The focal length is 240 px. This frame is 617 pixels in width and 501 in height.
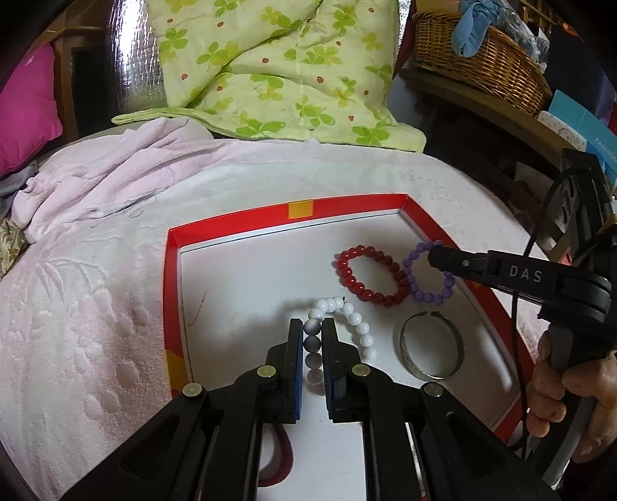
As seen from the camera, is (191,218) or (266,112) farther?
(266,112)

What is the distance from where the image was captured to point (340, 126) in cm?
51.8

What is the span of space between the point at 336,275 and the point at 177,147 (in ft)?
1.044

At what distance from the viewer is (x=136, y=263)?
18.9 centimetres

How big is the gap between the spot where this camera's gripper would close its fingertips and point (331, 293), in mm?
60

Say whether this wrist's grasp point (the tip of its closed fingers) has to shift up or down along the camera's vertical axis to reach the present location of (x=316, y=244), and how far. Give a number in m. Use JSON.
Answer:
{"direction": "up", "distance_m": 0.053}

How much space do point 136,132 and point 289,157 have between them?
0.272m

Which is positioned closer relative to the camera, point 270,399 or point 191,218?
point 270,399

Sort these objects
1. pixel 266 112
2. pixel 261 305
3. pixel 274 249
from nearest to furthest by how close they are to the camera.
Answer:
pixel 261 305 < pixel 274 249 < pixel 266 112

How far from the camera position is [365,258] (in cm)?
21.6

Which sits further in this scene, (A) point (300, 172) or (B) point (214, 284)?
(A) point (300, 172)

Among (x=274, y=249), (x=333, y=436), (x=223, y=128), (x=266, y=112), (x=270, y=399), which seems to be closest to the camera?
(x=270, y=399)

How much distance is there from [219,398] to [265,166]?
34.6 cm

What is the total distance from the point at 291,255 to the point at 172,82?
2.134 ft

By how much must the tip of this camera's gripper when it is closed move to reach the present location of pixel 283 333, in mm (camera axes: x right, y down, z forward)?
(-17, 14, 31)

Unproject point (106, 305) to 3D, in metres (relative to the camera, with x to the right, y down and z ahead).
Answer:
(-0.178, 0.036, 0.150)

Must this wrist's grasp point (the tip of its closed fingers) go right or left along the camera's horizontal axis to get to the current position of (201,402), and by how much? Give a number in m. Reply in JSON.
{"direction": "left", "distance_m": 0.034}

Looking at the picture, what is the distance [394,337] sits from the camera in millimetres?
165

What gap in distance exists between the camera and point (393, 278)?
20.4 centimetres

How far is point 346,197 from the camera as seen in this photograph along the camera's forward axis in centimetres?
23.8

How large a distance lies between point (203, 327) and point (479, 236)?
1.255 feet

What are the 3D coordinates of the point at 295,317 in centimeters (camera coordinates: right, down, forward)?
(-0.9, 3.9, 17.0)

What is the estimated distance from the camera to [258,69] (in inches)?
18.51

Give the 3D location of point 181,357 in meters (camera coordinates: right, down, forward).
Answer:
(-0.082, 0.061, 0.129)

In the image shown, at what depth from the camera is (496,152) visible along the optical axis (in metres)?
0.608

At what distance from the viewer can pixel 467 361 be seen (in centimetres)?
15.7

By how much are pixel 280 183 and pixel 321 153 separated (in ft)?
0.457
